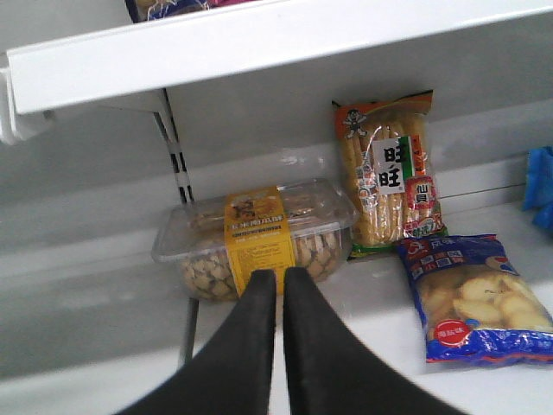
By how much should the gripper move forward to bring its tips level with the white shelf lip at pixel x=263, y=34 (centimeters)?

Roughly 11.7 centimeters ahead of the tips.

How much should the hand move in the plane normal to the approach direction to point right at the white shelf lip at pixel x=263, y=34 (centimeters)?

The gripper should go 0.5 centimeters to the left and 6.9 centimeters up.

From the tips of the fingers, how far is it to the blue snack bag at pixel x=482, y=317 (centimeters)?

31.8 centimeters in a straight line.

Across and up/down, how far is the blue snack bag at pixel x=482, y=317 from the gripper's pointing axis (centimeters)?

To center the blue snack bag at pixel x=482, y=317 on the tool axis, the gripper moves 17.9 centimeters to the right and 16.3 centimeters down.

